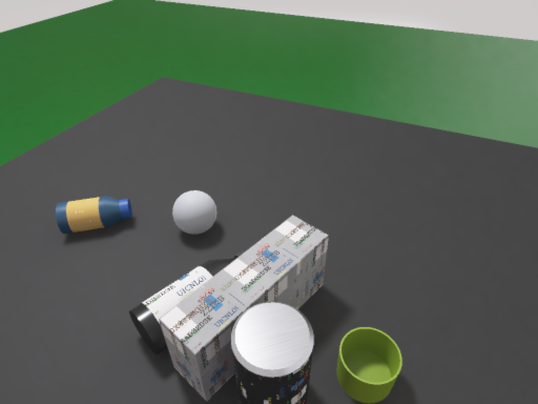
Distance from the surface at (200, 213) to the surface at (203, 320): 0.215 m
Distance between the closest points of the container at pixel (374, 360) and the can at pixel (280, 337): 0.034 m
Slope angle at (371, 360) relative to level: 1 degree
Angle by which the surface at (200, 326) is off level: 0 degrees
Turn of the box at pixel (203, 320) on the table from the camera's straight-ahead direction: 43 degrees
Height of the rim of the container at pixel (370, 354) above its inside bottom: 0.041 m
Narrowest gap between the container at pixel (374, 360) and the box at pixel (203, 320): 0.076 m
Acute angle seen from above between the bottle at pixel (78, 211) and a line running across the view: 14 degrees
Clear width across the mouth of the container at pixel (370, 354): 0.059 m
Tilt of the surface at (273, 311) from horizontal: 0 degrees
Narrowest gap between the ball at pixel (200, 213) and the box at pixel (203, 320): 0.126 m
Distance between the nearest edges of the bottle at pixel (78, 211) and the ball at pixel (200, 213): 0.072 m
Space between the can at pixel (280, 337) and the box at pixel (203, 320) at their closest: 0.007 m
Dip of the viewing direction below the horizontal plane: 39 degrees
